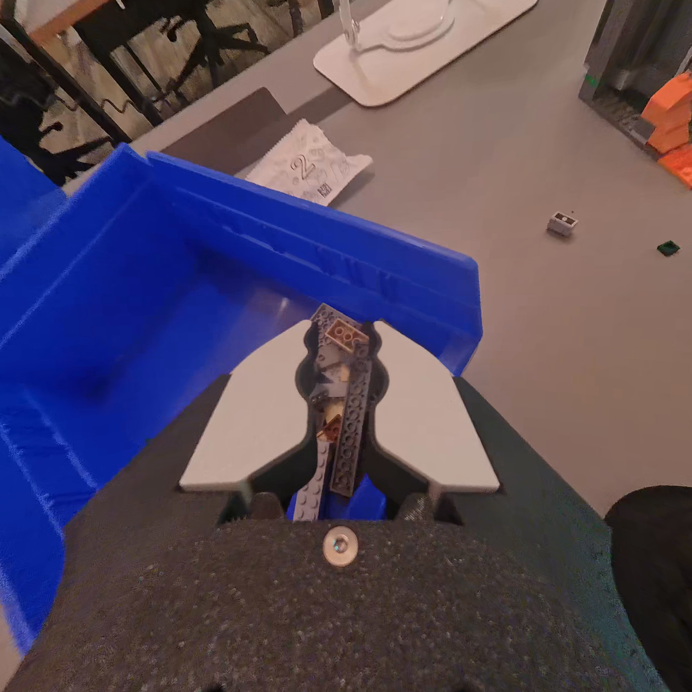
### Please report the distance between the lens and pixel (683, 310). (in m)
~0.179 m.

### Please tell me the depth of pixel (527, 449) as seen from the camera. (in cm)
~7.1 cm.

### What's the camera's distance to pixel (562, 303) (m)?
~0.200 m.

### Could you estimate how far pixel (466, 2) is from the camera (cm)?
~33.8 cm.

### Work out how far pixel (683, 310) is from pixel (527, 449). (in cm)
~20.2 cm.

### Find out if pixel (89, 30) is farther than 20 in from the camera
Yes.

